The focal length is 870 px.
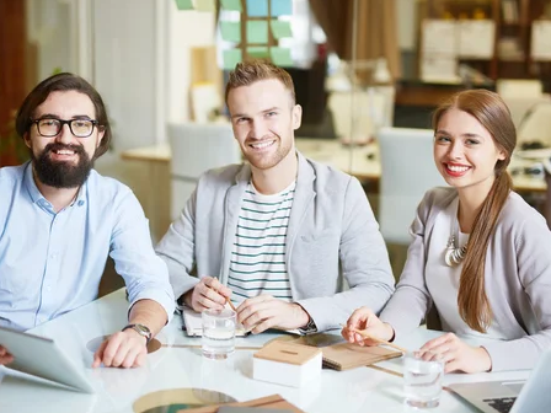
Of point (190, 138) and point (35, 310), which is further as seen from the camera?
point (190, 138)

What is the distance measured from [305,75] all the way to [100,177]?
219cm

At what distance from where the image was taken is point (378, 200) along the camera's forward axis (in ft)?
13.3

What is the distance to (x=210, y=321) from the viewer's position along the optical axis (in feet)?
6.09

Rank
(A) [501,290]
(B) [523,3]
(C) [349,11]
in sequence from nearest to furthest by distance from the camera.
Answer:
(A) [501,290]
(C) [349,11]
(B) [523,3]

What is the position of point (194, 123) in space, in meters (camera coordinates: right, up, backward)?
(-0.41, 0.42, -4.39)

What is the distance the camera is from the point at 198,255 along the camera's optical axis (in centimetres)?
243

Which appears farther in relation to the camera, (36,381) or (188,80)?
(188,80)

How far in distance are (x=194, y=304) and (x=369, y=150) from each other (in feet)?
8.14

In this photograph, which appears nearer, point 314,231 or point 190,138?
point 314,231

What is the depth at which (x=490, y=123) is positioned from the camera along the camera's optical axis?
2061 mm

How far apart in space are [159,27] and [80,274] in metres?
2.58

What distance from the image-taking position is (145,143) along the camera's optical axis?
4684 mm

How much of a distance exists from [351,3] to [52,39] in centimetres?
175

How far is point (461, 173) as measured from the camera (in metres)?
2.07

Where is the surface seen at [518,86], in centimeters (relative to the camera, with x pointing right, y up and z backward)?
(177, 87, -636)

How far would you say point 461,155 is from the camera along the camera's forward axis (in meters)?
2.06

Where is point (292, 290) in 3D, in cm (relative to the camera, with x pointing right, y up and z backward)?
(4, -23, -235)

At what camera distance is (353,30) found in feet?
13.7

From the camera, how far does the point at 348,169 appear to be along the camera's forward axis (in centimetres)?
418

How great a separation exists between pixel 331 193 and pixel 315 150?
199 centimetres

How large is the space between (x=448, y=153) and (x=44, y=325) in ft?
3.37

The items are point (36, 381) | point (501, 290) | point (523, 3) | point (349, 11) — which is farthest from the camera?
point (523, 3)
